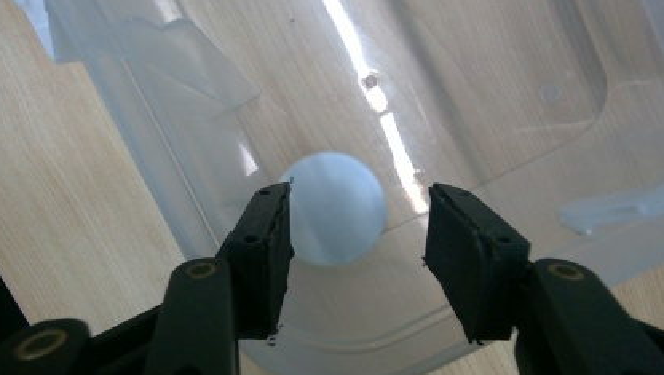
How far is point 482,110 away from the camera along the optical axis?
0.176 meters

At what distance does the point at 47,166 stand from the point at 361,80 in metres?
0.168

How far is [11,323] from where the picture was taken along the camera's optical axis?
0.189 m

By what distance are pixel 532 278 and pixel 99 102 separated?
0.200m

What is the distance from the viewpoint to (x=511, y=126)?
6.99 inches

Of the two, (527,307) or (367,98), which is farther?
(367,98)

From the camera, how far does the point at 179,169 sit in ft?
0.587

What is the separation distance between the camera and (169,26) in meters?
0.172

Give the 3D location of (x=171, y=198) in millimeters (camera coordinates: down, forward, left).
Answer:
(6, 180, 83)

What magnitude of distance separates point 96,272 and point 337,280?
0.128 m

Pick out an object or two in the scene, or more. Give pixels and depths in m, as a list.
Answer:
- ball [335,206]: 0.179 m

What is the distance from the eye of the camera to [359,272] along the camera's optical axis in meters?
0.183

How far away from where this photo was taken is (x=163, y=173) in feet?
0.585

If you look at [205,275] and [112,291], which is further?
[112,291]

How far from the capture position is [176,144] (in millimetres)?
178

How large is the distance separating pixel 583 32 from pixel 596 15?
0.40 inches

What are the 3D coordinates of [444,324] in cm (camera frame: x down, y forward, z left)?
(7.3, 18.5, -6.0)
